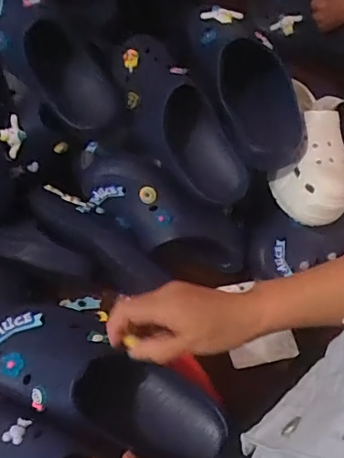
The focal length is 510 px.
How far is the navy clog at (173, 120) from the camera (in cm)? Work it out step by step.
Edge pixels: (123, 43), (231, 205)
Real size: about 28.2 cm
Size in the image = sqrt((231 - 123)^2 + (205 - 43)^2) = 195 px
Depth = focal length * real size / size in the image = 510 * 28.2 / 195 = 73.8 cm
